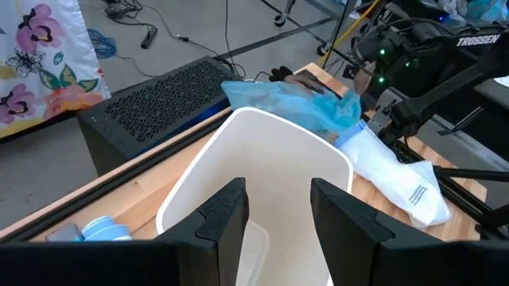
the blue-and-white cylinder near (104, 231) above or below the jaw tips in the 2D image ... Below.
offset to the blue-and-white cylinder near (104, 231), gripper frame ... Left by 271mm / down by 231mm / forward by 262mm.
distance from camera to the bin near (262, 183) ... 444mm.
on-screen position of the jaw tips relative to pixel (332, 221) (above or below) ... Above.
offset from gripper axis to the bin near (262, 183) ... Left by 1mm / down by 156mm.
